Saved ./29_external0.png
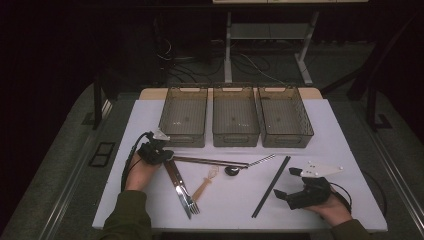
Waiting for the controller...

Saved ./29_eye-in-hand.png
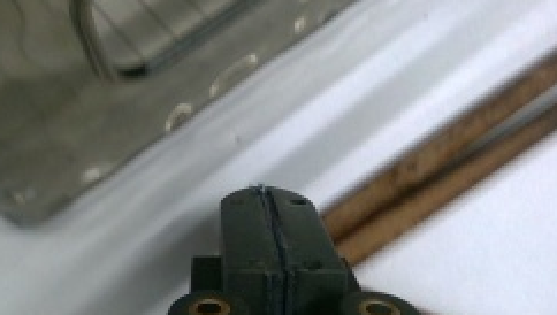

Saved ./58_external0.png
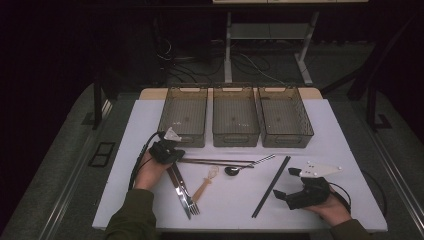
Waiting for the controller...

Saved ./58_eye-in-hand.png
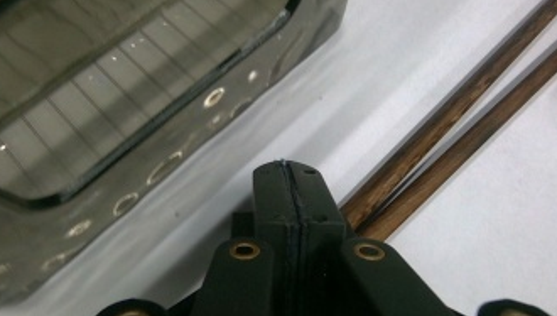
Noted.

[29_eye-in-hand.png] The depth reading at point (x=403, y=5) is 5.7 inches.
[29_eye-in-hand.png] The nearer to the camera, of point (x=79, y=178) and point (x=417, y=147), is point (x=79, y=178).
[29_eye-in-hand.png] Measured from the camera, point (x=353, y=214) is 4.7 inches away.
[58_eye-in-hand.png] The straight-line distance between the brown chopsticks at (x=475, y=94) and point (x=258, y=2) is 3.4 inches.
